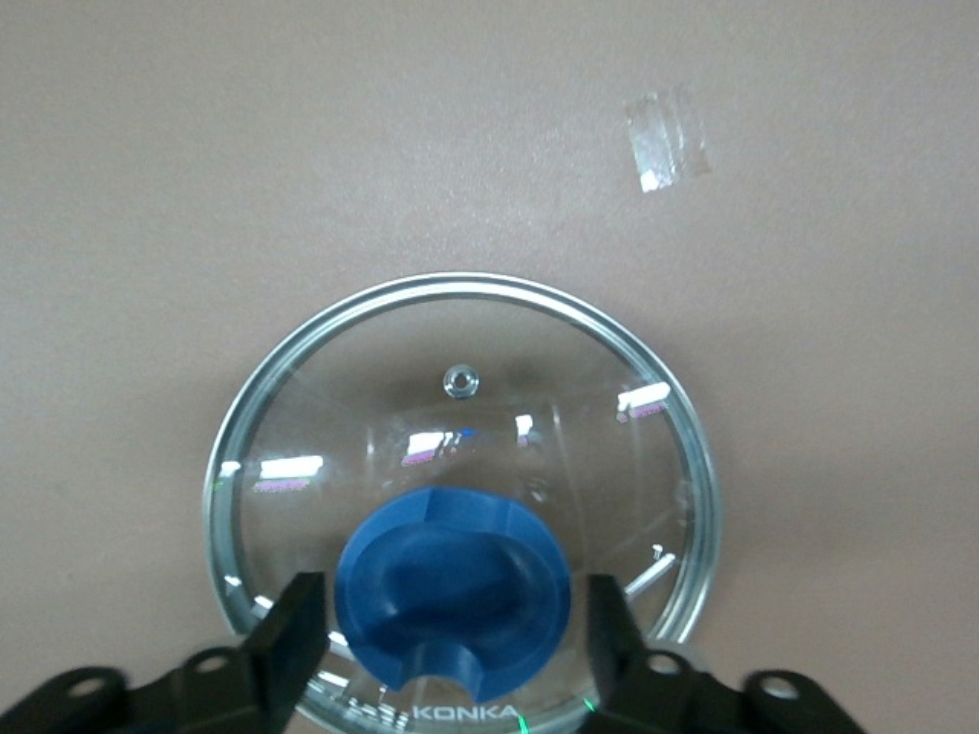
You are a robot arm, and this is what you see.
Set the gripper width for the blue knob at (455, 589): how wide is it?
about 66 mm

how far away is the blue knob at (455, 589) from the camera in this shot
about 163 mm

